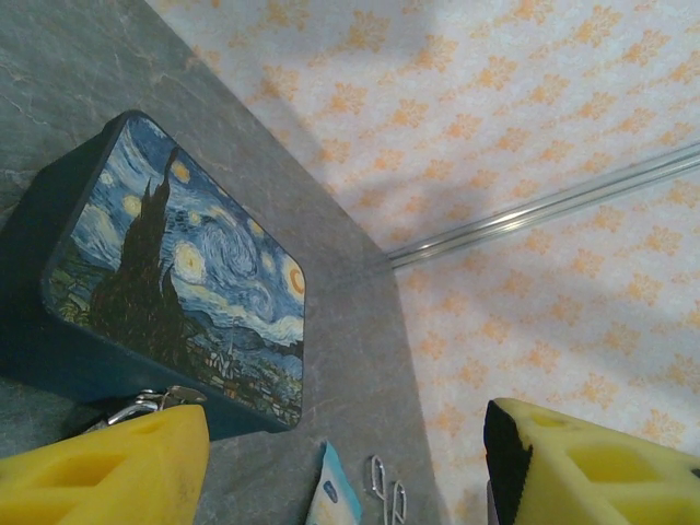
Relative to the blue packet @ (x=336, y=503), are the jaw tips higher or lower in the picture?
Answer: higher
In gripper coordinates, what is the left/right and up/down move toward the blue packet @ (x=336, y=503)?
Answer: left: 12 millimeters, then down: 298 millimeters
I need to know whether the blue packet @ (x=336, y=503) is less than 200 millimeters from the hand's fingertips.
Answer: no
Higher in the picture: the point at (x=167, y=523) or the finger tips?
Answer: the finger tips
